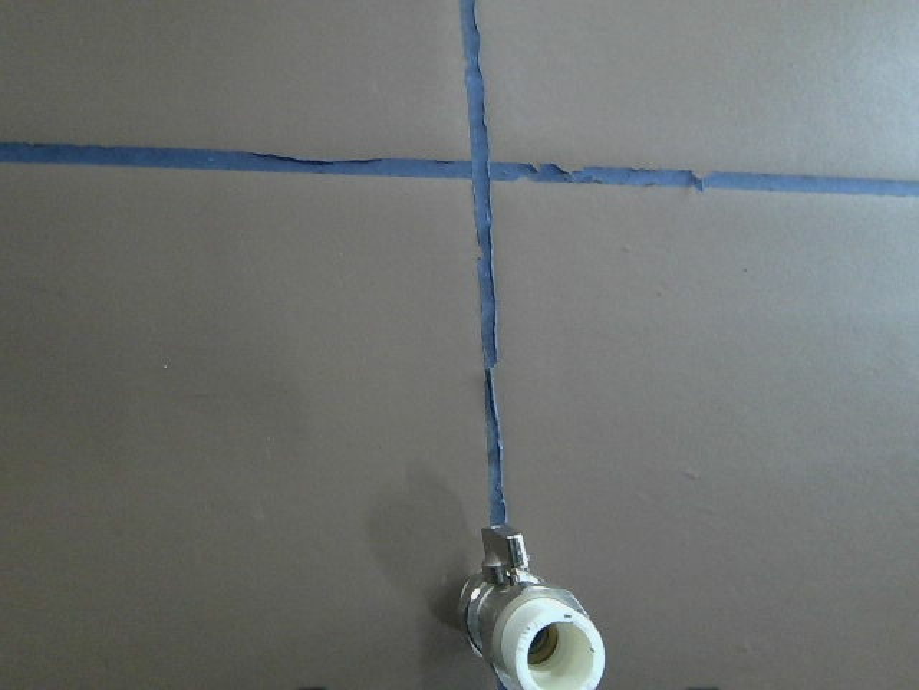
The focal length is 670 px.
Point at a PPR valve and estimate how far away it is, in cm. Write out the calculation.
Location: (527, 626)
Endpoints: (482, 657), (561, 589)
Span in pixels = √((561 − 482)² + (657 − 589)²) = 104 px
Real span ≈ 3.9 cm
Depth = focal length × real span ÷ span in pixels = 670 × 3.9 ÷ 104 = 25.1 cm
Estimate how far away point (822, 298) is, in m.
0.385
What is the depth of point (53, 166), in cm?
30.8
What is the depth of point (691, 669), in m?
0.338
